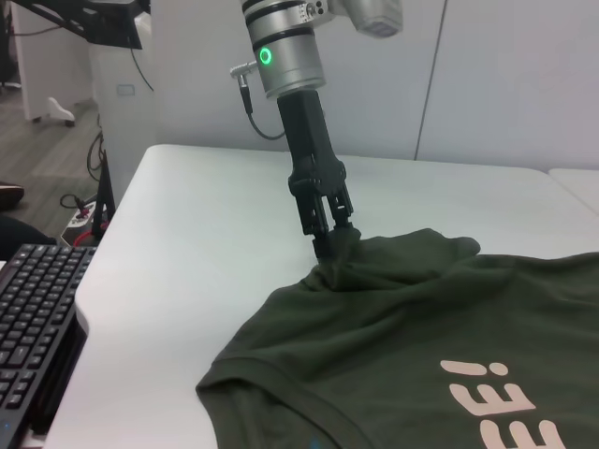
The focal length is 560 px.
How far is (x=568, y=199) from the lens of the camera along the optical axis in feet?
2.495

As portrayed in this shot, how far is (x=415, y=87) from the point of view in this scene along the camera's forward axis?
815 millimetres

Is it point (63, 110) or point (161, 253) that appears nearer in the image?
point (161, 253)

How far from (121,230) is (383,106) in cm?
42.9

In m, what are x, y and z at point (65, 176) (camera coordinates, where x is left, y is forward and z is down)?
(1.063, 2.535, -0.221)

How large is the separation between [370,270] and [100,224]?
1483 millimetres

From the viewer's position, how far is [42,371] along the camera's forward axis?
63.6 centimetres

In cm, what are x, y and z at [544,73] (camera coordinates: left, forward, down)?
(-33.8, 81.1, -21.6)

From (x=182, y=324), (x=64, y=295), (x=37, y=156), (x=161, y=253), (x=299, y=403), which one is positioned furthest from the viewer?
(x=37, y=156)

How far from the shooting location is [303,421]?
36.6cm

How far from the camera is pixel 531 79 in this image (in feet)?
2.674

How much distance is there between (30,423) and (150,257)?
225 millimetres

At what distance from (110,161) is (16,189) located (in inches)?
31.34

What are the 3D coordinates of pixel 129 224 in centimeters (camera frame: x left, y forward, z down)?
(18.4, 59.6, -0.2)

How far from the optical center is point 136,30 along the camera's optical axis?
1.489 meters

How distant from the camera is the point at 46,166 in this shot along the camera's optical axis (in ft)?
8.623

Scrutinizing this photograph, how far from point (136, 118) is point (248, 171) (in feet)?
3.097

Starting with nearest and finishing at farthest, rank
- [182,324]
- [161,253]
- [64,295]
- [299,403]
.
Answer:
[299,403]
[182,324]
[161,253]
[64,295]

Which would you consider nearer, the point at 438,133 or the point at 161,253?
the point at 161,253

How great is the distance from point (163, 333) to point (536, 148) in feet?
2.164

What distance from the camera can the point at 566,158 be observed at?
2.877 ft

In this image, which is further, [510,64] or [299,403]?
[510,64]

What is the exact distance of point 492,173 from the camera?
83.0 centimetres
